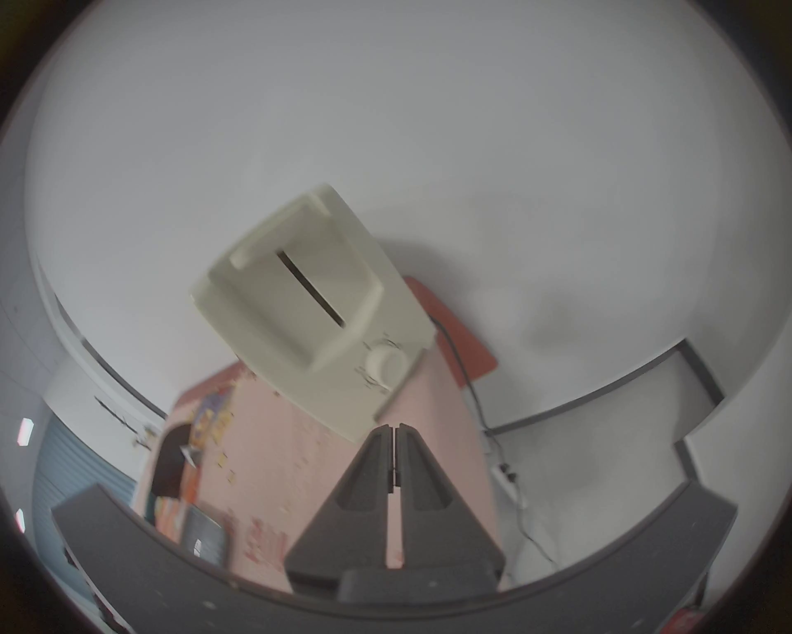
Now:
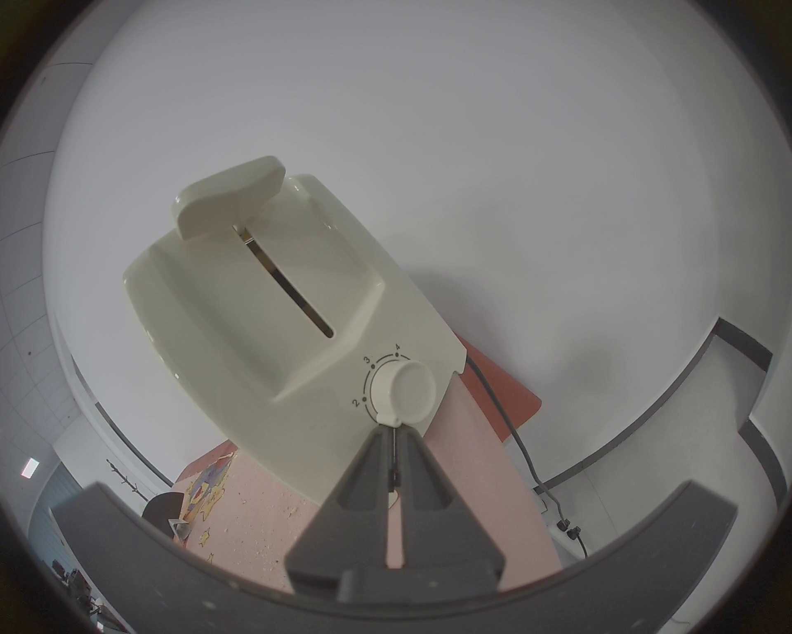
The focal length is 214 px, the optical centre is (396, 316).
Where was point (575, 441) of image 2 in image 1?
[522, 400]
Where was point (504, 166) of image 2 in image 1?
[510, 162]
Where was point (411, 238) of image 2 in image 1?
[411, 212]
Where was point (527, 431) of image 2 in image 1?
[481, 383]
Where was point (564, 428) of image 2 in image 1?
[514, 387]
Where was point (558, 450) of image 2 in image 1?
[507, 403]
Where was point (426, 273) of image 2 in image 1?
[419, 244]
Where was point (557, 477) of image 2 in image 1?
[503, 427]
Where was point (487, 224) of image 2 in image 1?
[481, 211]
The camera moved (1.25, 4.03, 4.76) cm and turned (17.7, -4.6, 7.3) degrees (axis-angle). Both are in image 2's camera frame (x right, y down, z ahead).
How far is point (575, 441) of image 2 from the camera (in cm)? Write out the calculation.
Same point in image 1: (522, 400)
Lens distortion: too large to triangulate
Estimated depth ~ 39.1 cm
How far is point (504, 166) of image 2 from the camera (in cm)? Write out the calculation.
Same point in image 1: (510, 162)
Lens distortion: too large to triangulate
Estimated depth ~ 20.6 cm
